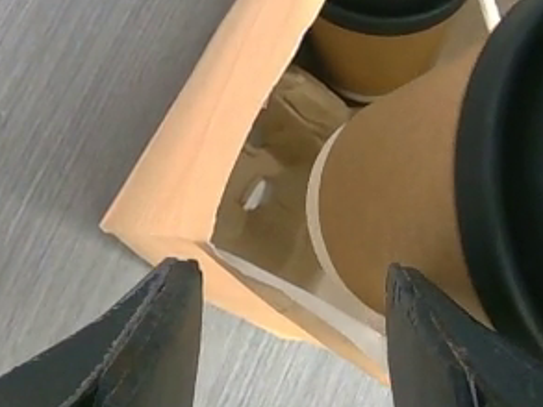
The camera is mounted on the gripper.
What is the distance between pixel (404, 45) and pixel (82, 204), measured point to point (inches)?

7.4

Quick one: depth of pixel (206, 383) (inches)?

16.2

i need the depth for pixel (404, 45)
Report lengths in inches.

13.0

